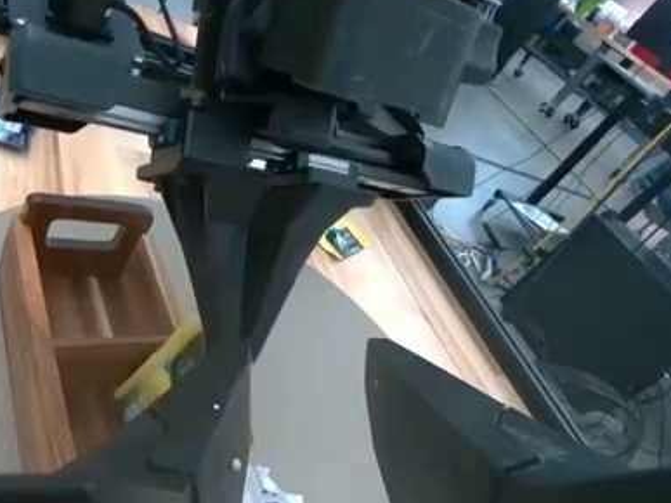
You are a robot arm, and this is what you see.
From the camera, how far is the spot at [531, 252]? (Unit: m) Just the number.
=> 2.89
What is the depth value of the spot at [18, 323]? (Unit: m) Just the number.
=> 0.26
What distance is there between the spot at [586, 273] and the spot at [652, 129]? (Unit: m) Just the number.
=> 0.90
